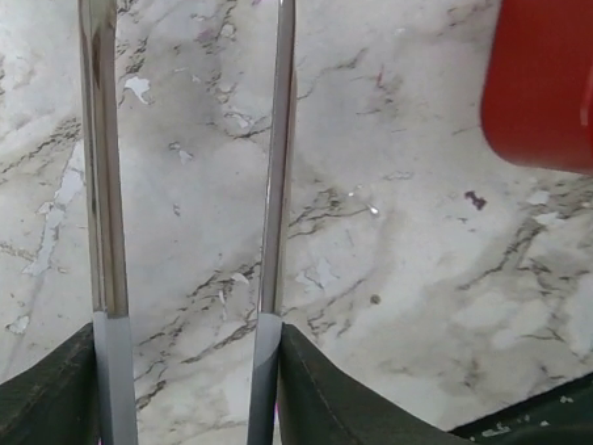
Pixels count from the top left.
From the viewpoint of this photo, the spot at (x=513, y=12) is 0.207 m away.
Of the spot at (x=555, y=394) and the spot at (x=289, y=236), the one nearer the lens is the spot at (x=289, y=236).
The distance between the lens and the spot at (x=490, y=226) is 0.232 m.
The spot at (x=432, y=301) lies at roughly 0.233 m from the camera.
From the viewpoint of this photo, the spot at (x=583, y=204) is 0.240 m away.
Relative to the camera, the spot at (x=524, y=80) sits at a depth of 0.198 m.
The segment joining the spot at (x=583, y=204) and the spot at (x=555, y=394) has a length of 0.084 m.
